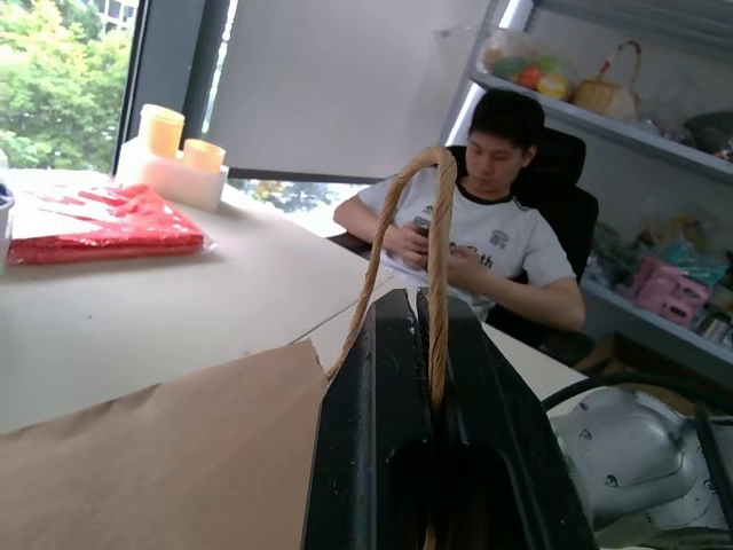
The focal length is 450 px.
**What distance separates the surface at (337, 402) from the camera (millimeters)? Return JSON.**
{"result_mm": 64}

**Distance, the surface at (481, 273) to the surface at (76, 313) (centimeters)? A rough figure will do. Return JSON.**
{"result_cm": 83}

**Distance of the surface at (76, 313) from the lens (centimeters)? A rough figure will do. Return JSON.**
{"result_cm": 38}

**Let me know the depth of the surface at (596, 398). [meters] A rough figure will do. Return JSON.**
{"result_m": 0.25}

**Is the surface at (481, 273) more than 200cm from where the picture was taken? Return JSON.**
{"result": false}

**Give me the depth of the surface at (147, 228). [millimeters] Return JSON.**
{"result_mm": 499}

